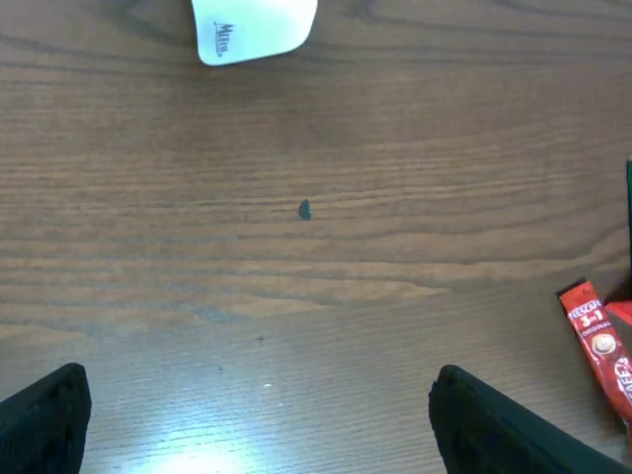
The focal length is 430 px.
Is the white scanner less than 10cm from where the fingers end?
No.
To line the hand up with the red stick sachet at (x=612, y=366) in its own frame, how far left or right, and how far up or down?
29.9cm right, 18.1cm down.
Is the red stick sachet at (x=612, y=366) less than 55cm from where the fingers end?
Yes.
